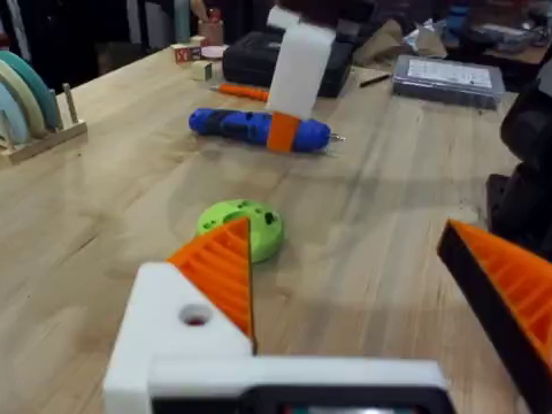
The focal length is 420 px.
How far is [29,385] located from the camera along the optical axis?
11.39 inches

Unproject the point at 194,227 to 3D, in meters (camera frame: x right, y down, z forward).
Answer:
(-0.088, 0.022, 0.450)

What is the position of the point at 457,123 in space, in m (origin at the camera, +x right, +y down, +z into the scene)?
(0.305, -0.141, 0.730)

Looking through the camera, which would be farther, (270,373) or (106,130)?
(106,130)

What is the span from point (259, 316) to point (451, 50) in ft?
4.474

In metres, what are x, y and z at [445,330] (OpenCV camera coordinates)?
(0.144, 0.105, 0.365)

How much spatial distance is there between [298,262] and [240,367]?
1.045 ft

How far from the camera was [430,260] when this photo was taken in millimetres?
437

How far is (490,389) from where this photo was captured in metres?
0.324

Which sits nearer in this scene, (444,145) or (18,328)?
(18,328)

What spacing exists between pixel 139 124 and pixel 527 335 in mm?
604

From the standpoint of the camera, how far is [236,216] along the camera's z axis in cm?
44.2

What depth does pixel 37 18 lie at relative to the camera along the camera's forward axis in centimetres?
234.5

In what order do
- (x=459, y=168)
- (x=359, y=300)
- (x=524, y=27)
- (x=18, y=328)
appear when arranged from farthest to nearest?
1. (x=524, y=27)
2. (x=459, y=168)
3. (x=359, y=300)
4. (x=18, y=328)

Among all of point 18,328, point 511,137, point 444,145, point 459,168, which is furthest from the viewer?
point 444,145

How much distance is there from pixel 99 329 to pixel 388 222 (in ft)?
1.054

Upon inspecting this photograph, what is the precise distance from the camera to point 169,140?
60.8cm

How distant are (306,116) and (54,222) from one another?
11.68 inches

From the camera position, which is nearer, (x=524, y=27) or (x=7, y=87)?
(x=7, y=87)

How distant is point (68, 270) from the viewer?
0.383m

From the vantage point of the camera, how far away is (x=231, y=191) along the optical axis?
20.08 inches

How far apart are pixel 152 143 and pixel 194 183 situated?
0.419 feet

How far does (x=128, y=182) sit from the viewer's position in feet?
1.671
